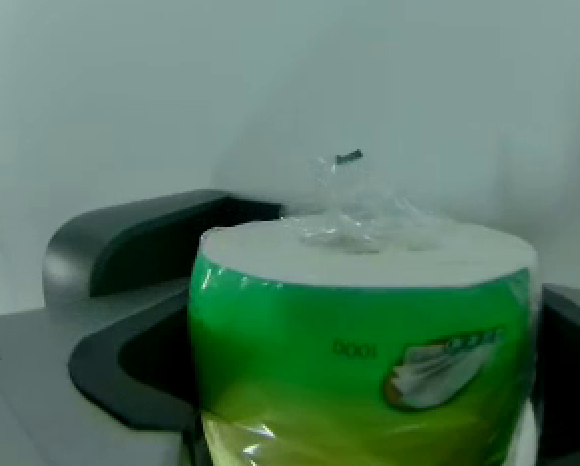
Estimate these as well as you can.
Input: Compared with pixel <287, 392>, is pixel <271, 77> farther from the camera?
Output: yep
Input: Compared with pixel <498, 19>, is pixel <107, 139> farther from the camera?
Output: yep
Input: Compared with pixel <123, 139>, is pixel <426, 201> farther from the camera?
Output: nope
